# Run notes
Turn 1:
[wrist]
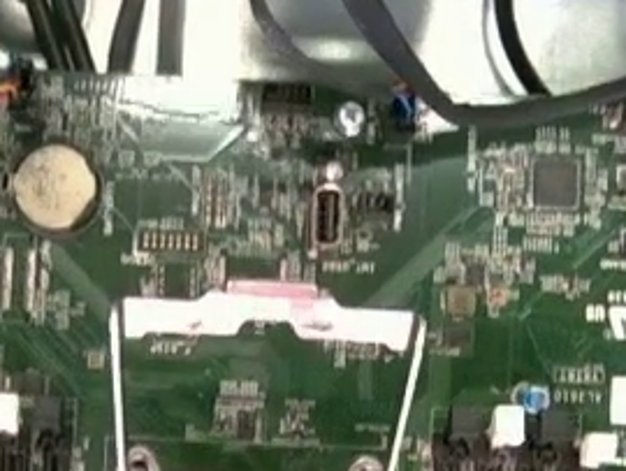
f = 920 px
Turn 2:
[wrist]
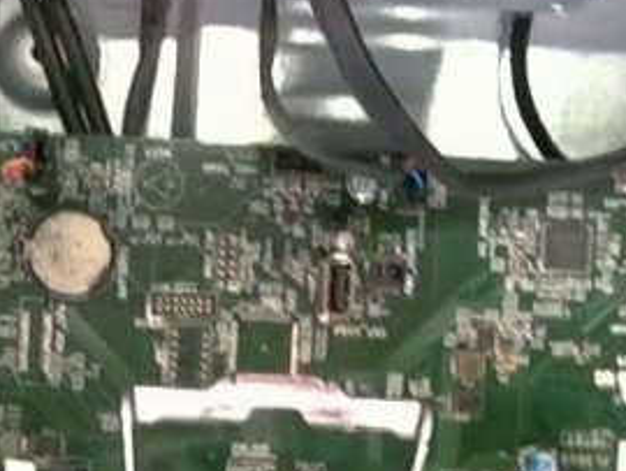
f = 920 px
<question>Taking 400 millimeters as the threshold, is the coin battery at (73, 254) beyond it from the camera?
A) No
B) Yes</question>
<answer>A</answer>
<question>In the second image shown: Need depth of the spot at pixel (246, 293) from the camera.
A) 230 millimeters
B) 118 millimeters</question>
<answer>A</answer>
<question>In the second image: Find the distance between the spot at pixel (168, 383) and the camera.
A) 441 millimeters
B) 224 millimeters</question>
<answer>B</answer>
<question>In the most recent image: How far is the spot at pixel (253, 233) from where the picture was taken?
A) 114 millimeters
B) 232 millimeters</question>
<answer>B</answer>
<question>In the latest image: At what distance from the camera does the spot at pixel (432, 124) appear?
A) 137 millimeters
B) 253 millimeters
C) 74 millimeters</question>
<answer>B</answer>
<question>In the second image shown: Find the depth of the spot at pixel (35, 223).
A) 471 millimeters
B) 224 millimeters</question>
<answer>B</answer>
